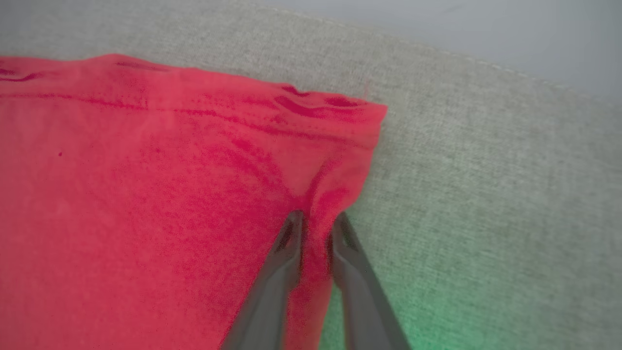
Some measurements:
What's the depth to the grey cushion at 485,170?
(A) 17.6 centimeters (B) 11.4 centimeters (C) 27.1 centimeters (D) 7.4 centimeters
(B) 11.4 centimeters
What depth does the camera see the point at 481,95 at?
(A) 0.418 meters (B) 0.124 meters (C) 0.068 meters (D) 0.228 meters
(B) 0.124 meters
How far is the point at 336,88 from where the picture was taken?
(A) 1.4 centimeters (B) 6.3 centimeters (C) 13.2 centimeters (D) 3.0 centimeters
(C) 13.2 centimeters
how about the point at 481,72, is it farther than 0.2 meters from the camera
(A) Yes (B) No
(B) No
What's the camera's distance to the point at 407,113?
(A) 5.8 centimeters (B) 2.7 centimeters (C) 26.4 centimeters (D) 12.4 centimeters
(D) 12.4 centimeters
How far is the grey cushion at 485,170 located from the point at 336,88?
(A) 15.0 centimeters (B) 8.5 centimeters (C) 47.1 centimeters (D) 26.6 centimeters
(B) 8.5 centimeters
